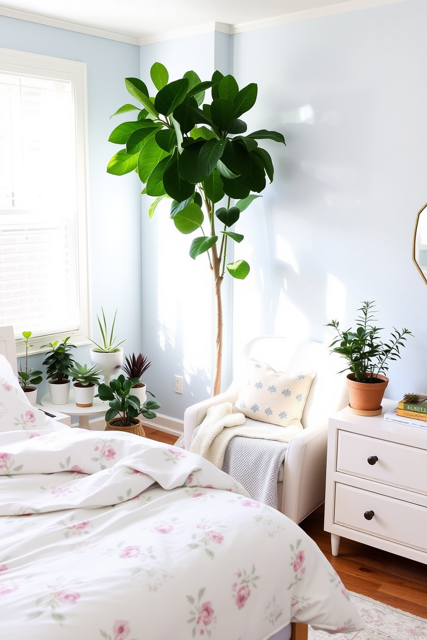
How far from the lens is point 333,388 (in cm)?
294

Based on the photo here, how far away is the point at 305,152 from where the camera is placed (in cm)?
322

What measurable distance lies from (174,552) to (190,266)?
2.44 meters

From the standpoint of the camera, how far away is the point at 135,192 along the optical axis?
13.2 feet

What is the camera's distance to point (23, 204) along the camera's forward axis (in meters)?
3.44

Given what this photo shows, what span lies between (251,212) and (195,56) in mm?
978

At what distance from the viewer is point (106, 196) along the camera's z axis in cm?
384

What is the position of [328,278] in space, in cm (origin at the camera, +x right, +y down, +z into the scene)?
(61, -22, 322)

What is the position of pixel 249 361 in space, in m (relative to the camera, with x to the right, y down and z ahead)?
(0.19, 0.22, 3.23)

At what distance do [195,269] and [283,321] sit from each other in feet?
2.28

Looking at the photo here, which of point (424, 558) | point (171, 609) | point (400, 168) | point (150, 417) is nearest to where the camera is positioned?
point (171, 609)

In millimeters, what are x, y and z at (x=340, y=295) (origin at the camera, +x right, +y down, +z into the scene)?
(671, -131, 3180)

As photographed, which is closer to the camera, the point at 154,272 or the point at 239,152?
the point at 239,152

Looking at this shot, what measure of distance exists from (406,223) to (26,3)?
7.32ft

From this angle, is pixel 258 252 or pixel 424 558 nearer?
pixel 424 558

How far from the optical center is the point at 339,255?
3.16 metres

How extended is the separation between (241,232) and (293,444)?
1.43m

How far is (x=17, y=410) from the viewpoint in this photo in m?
2.42

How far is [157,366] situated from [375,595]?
7.04 ft

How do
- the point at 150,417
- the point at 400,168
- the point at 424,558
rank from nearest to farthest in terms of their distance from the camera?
1. the point at 424,558
2. the point at 400,168
3. the point at 150,417

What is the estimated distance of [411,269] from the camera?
2893 millimetres

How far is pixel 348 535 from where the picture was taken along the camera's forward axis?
2.64m
